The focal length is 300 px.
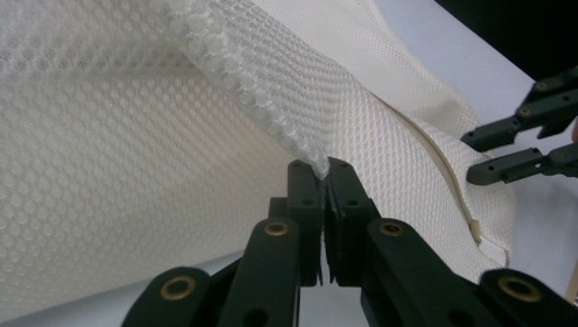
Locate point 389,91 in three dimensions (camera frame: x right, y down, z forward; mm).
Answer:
(100, -72, 297)

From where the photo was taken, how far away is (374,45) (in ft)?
1.06

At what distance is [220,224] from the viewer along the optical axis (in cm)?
14.5

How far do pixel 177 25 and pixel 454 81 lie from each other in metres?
0.34

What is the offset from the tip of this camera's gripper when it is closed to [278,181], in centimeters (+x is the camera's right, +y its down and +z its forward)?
(-1.5, 0.1, 3.2)

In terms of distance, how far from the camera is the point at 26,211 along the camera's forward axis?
0.302 ft

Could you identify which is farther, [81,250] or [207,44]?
[81,250]

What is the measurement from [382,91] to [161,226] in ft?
0.81

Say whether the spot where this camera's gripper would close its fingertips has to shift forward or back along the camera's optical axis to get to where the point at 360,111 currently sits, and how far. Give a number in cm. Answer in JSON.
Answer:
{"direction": "forward", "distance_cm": 3.4}

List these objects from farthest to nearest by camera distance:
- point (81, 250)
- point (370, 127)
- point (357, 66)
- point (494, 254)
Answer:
point (357, 66) → point (494, 254) → point (370, 127) → point (81, 250)

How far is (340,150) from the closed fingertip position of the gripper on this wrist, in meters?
0.03

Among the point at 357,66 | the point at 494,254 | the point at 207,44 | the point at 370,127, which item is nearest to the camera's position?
the point at 207,44

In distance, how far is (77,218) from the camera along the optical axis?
0.327ft

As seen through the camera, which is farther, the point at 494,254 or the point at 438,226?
the point at 494,254

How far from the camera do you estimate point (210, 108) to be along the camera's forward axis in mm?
114

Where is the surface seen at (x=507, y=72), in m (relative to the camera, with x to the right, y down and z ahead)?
(0.281, -0.117, 0.377)

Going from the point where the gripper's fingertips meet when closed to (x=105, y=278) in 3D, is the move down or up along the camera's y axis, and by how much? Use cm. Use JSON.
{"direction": "down", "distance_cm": 4.1}

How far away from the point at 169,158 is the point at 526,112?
24.8cm

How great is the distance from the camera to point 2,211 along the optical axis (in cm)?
9.0

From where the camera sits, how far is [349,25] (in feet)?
1.09

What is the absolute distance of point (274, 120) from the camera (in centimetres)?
9.0

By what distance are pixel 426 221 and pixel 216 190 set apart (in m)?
0.11

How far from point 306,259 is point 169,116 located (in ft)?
0.23

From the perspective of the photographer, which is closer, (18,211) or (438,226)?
(18,211)

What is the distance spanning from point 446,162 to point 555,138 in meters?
0.24

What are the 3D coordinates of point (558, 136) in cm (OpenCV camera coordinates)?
(30.4, -3.0, 33.2)

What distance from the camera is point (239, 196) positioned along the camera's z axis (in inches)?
5.59
